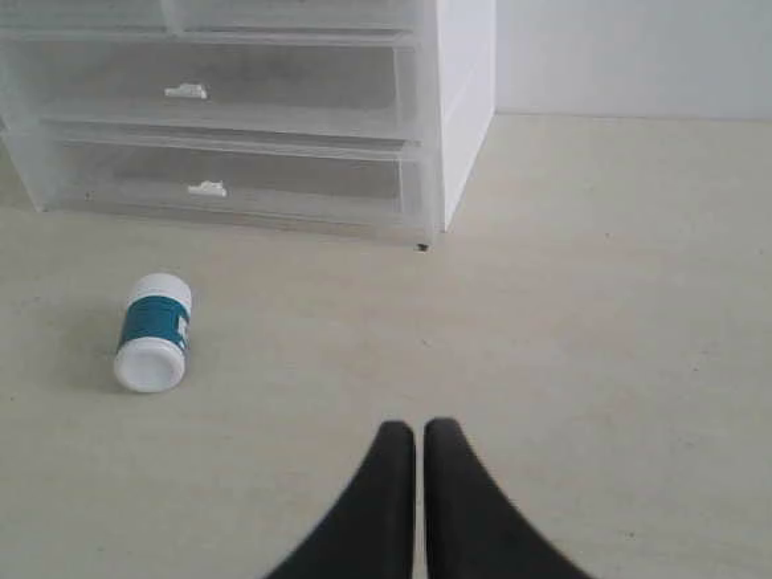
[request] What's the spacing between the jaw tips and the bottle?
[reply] 28.2 centimeters
